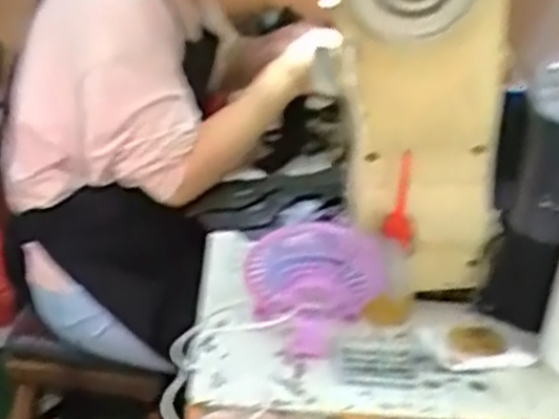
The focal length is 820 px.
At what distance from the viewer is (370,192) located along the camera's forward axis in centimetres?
85.3

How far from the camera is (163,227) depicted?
1.163m

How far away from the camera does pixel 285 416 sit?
2.306 feet

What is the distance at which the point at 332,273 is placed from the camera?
2.417 ft

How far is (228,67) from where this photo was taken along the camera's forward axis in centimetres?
140.6

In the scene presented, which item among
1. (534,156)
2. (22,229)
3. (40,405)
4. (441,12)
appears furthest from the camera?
(40,405)

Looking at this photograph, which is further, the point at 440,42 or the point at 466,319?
the point at 466,319

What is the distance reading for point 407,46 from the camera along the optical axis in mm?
727

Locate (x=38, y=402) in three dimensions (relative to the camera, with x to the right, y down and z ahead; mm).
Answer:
(-452, 362, 1517)

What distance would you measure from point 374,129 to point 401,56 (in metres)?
0.081

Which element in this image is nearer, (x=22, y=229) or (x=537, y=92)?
(x=537, y=92)

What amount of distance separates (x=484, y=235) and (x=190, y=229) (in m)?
0.469

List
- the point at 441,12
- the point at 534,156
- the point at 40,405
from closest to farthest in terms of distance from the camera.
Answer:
1. the point at 441,12
2. the point at 534,156
3. the point at 40,405

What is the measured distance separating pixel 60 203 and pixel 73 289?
0.151 m

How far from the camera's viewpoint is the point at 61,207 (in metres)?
1.179

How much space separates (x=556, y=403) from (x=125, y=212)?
2.122 feet

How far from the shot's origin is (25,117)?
3.670 ft

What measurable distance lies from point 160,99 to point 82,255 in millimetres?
287

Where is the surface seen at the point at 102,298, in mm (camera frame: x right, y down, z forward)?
(-281, 142, 1292)

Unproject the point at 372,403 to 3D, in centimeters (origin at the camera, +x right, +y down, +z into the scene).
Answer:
(8.3, 17.3, 71.8)

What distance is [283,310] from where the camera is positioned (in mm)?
794

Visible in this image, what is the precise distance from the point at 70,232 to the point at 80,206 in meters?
0.054

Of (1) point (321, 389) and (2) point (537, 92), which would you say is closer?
(1) point (321, 389)
